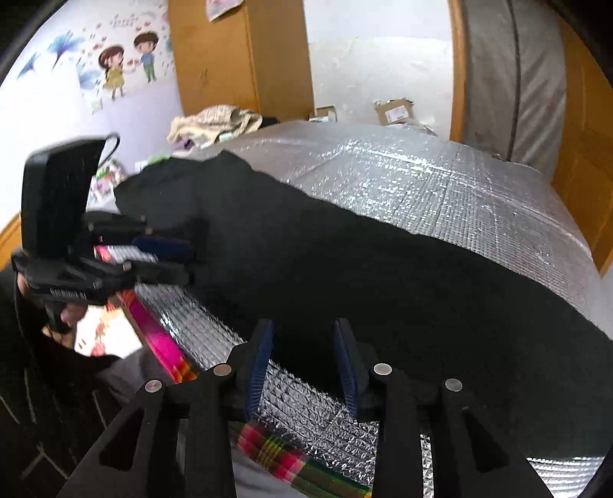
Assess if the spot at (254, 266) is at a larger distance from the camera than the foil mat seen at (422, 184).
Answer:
nope
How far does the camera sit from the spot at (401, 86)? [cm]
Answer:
102
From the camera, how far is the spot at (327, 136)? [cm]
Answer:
50
